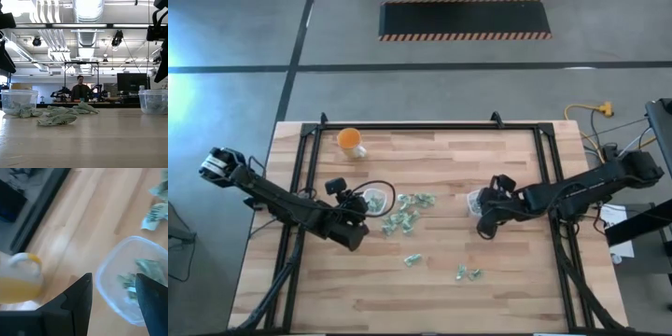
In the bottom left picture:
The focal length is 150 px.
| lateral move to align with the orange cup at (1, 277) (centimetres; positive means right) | -15.9 |
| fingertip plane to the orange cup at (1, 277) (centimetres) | 10.1 |
